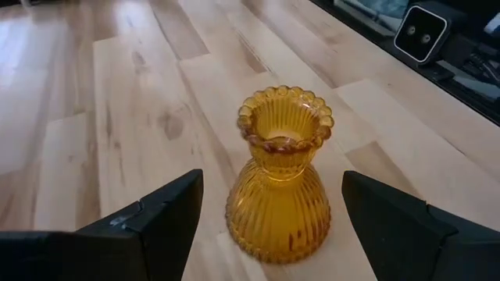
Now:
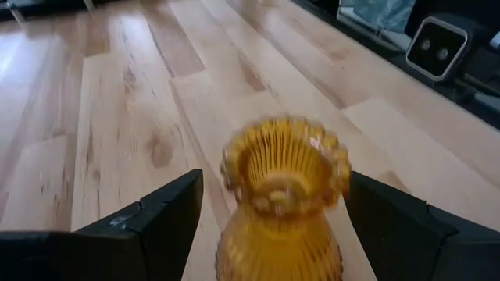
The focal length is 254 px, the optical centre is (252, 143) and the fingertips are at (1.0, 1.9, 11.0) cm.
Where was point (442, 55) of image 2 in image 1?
[425, 40]
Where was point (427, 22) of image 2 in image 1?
[413, 9]
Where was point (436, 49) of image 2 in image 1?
[420, 34]
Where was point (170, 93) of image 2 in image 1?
[178, 74]
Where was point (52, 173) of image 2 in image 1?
[77, 145]
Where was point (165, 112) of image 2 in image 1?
[174, 91]
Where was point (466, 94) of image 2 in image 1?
[446, 77]
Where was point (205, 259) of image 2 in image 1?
[216, 211]
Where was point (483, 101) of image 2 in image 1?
[461, 82]
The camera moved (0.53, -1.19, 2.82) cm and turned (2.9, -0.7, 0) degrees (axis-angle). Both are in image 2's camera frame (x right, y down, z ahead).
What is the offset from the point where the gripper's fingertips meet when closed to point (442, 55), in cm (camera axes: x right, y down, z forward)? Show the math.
Same point in image 1: (425, 40)
Lens distortion: small
With the camera's turn undone = (425, 40) rotated by (-2.9, 0.7, 0) degrees = (426, 54)
Disparity in x = 426 - 442 = -16 px
Pixels from centre = 426 - 252 = 174 px
Depth = (focal length × move right - pixels from centre × move ahead) / disparity = (254 × 0.53 - 174 × 2.82) / (-16) = (134.62 - 490.68) / (-16) = -356.06 / (-16) = 22.3 cm
Right of the camera ≈ 17.0 cm
Down from the camera ≈ -7.9 cm
Offset = (right, down, depth) - fingertips = (17.0, -7.9, 22.3) - (1.0, 1.9, 11.0) = (16.0, -9.8, 11.3) cm
Between the fingers? no
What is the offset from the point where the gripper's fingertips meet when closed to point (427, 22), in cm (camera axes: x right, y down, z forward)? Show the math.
Same point in image 1: (413, 9)
Lens distortion: small
With the camera's turn undone = (413, 9) rotated by (-2.9, 0.7, 0) degrees = (413, 24)
Disparity in x = 413 - 427 = -14 px
Pixels from centre = 413 - 252 = 161 px
Depth = (focal length × move right - pixels from centre × move ahead) / disparity = (254 × 0.53 - 161 × 2.82) / (-14) = (134.62 - 454.02) / (-14) = -319.4 / (-14) = 22.8 cm
Right of the camera ≈ 16.0 cm
Down from the camera ≈ -11.1 cm
Offset = (right, down, depth) - fingertips = (16.0, -11.1, 22.8) - (1.0, 1.9, 11.0) = (15.0, -13.0, 11.8) cm
Between the fingers? no
